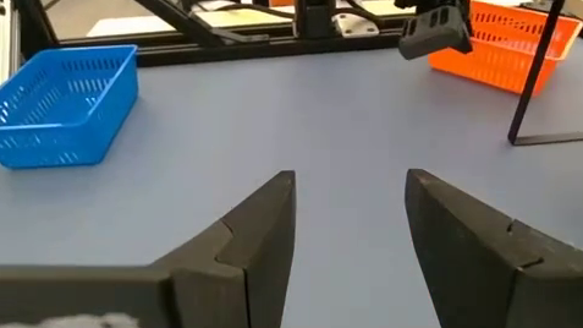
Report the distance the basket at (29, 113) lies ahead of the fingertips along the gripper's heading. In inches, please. 11 in
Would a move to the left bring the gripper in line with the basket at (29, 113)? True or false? true
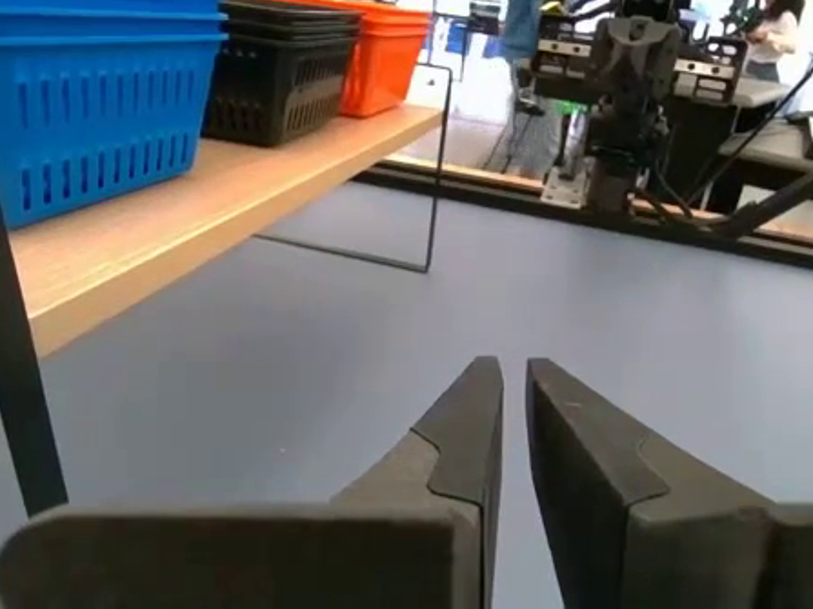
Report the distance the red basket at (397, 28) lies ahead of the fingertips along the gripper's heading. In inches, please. 13 in
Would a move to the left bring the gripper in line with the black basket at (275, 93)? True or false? true
